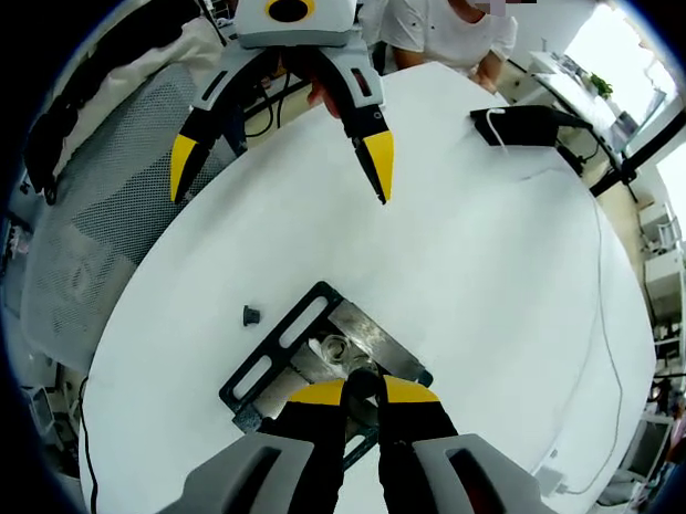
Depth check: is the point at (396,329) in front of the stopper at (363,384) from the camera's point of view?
no

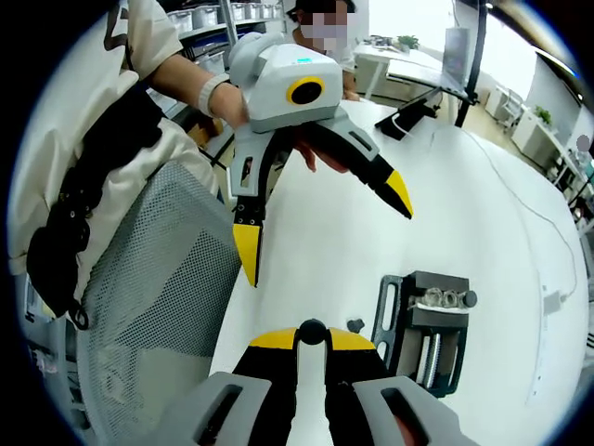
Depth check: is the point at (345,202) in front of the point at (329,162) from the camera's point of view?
no

